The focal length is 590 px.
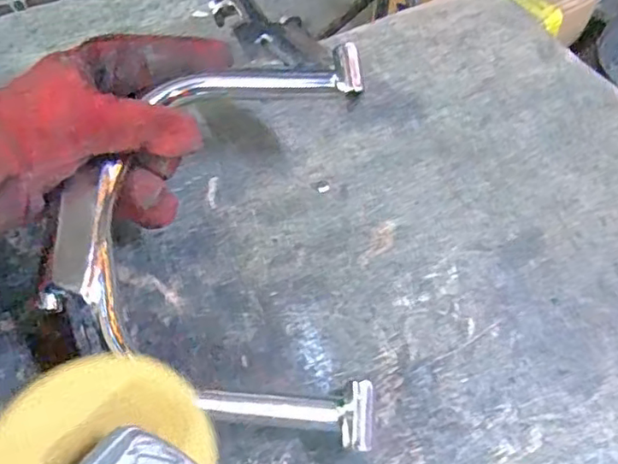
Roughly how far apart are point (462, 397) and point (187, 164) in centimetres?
27.9

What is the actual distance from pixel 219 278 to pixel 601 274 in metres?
0.287

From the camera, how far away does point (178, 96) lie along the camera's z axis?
0.407m

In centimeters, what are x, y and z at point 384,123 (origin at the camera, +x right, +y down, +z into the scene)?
(6.7, -9.7, 52.9)

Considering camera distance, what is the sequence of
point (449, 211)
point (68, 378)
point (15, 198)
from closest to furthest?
point (68, 378) → point (15, 198) → point (449, 211)

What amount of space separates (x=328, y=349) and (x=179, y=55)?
226 millimetres

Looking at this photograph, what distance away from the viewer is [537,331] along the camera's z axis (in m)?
0.418

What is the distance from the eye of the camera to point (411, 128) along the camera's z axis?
52.7 centimetres

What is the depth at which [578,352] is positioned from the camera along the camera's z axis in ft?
1.346

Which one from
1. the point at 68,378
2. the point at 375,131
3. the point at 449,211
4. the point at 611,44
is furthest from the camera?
the point at 611,44

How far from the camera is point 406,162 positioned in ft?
1.649

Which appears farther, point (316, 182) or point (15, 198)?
point (316, 182)

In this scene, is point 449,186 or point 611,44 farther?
point 611,44

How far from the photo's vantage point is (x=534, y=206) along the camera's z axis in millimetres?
484

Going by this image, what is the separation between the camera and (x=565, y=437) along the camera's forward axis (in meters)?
0.378

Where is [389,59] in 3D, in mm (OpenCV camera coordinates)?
(79, -170, 586)

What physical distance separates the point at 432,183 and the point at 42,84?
0.301 m

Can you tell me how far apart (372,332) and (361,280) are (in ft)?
0.137

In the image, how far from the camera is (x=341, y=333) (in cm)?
40.9

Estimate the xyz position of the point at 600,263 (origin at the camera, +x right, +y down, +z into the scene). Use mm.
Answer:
(223, 24, 455)

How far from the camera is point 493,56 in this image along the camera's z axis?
0.591 meters

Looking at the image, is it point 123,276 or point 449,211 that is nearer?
point 123,276

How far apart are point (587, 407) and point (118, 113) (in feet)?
1.152
